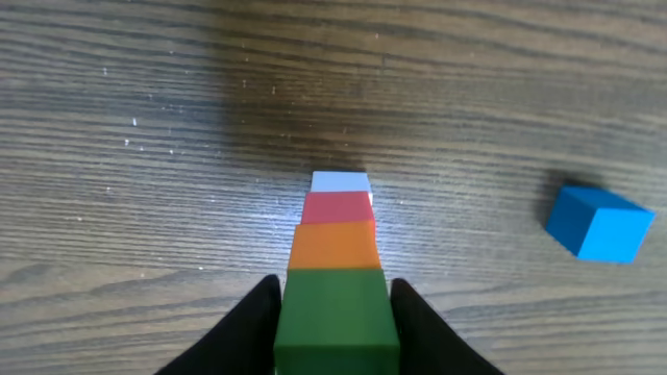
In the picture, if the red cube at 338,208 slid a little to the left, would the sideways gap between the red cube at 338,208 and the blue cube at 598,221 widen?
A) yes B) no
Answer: A
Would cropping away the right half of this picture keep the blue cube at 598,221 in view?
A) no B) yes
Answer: A
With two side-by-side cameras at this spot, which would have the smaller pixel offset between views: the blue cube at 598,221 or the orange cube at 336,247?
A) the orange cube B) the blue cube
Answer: B
